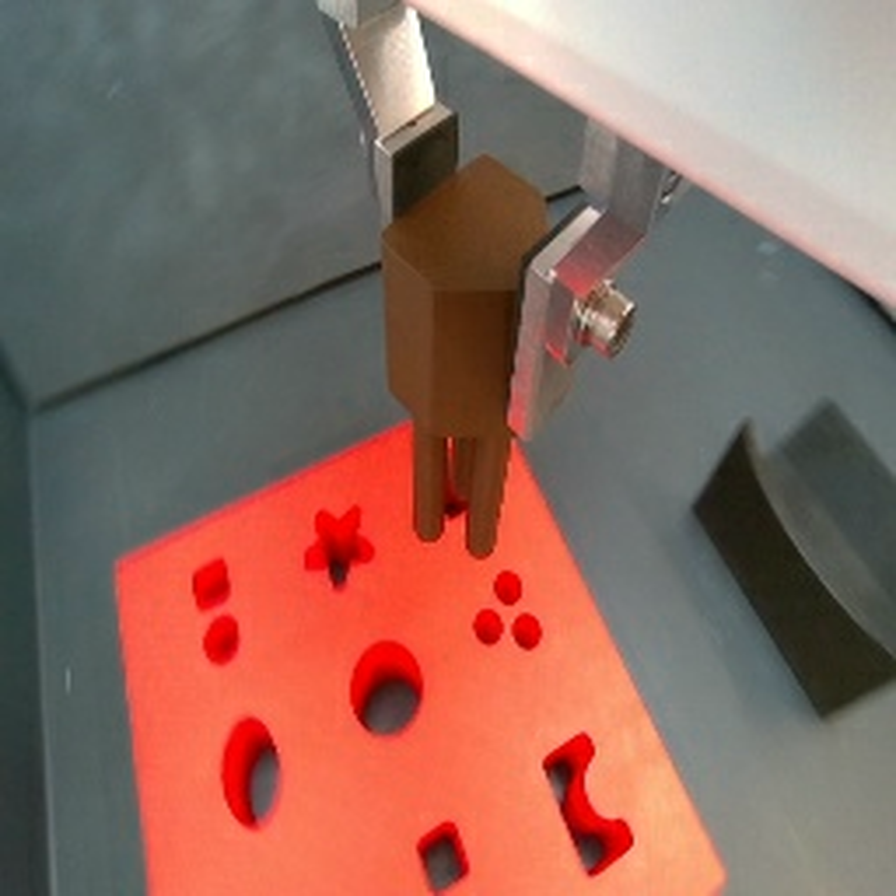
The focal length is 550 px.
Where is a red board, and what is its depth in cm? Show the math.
Position in the image: (239, 642)
Edge pixels: (124, 663), (621, 663)
Apparent size = 621 - 124 = 497 px
Physical size: about 25.1 cm
Depth = focal length * physical size / apparent size = 550 * 25.1 / 497 = 27.8 cm
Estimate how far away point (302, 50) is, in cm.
41.1
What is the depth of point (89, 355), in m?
0.401
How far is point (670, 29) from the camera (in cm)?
6.3
